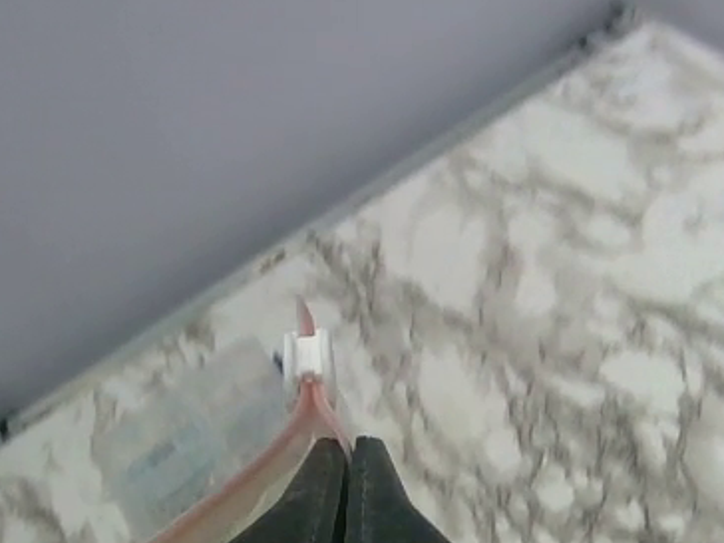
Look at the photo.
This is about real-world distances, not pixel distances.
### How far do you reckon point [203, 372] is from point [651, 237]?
roughly 33.4 centimetres

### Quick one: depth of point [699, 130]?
Somewhere near 61.2 centimetres.

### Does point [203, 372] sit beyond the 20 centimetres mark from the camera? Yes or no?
Yes.

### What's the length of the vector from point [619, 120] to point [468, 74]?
They're about 14.5 centimetres apart.

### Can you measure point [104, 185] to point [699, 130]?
I'd say 45.5 centimetres.

